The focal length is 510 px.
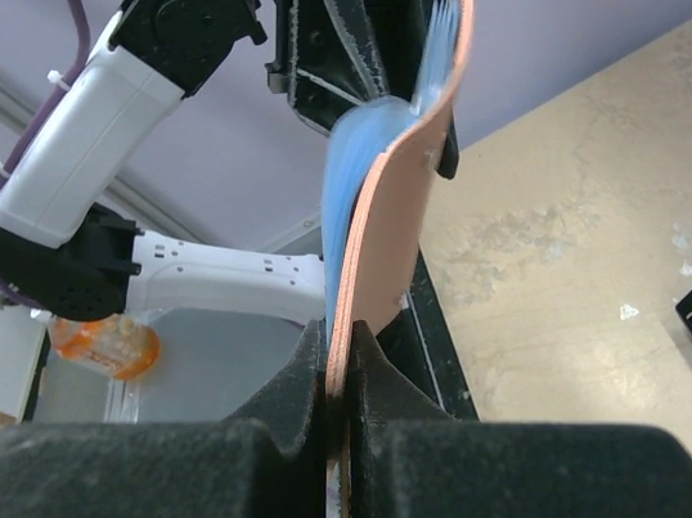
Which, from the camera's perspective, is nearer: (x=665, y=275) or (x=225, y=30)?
(x=225, y=30)

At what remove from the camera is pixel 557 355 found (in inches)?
20.47

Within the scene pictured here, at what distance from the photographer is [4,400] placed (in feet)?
8.18

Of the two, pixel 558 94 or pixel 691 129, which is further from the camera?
pixel 558 94

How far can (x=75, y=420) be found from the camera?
2.37 m

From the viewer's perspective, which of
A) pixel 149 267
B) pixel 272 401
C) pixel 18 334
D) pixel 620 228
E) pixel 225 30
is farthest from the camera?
pixel 18 334

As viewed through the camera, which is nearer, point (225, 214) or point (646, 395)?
point (646, 395)

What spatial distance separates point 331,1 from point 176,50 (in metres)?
0.13

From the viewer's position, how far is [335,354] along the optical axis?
0.11 meters

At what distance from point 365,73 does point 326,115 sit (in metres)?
0.04

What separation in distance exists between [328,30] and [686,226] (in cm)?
45.9

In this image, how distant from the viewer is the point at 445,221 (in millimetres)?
699

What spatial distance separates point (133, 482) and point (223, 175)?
30.43 inches

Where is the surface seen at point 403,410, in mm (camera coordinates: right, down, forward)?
(9, 24, 81)

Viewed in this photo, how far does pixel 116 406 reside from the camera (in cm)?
86.3

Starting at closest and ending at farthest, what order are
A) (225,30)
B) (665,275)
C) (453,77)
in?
1. (453,77)
2. (225,30)
3. (665,275)

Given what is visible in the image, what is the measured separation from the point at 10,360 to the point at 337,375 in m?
3.13

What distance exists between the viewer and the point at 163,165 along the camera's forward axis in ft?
2.44

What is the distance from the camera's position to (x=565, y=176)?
0.63 metres

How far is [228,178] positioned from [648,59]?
1.967 feet

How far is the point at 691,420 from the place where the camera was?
0.43 meters

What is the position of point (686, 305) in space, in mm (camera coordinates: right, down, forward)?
(300, 41, 442)

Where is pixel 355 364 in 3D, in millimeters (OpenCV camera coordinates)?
(2, 22, 105)
